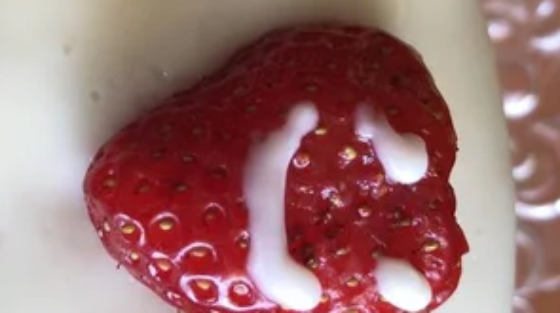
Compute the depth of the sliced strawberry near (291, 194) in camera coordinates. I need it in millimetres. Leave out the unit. 194
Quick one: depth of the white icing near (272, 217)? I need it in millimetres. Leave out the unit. 194
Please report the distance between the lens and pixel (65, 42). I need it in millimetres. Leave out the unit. 211
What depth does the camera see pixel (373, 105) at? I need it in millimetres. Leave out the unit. 199
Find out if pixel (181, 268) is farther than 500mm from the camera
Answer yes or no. no
